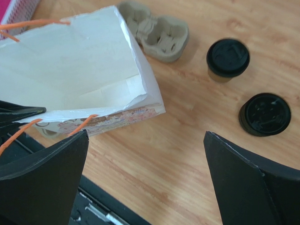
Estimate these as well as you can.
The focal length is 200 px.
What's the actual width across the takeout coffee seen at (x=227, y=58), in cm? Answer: 8.7cm or so.
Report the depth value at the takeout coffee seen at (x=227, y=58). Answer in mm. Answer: About 421mm.
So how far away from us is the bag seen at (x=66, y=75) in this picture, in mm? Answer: 373mm.
